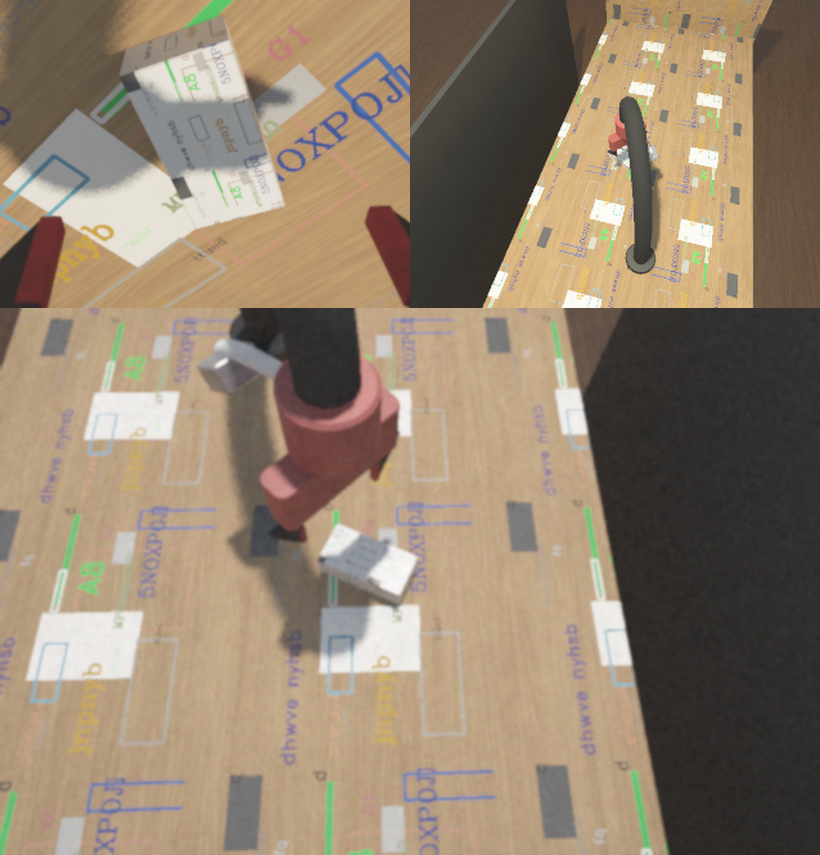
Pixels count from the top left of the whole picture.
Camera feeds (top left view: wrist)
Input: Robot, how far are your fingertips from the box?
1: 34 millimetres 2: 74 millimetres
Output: 2
